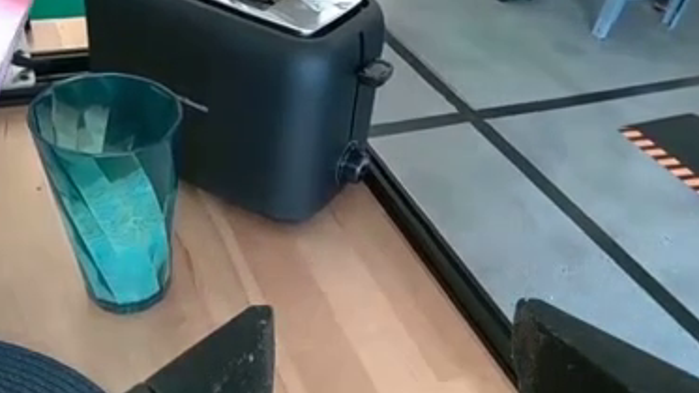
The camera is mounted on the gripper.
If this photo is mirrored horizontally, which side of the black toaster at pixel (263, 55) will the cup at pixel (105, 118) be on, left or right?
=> right
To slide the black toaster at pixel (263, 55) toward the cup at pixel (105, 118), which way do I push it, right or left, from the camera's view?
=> left
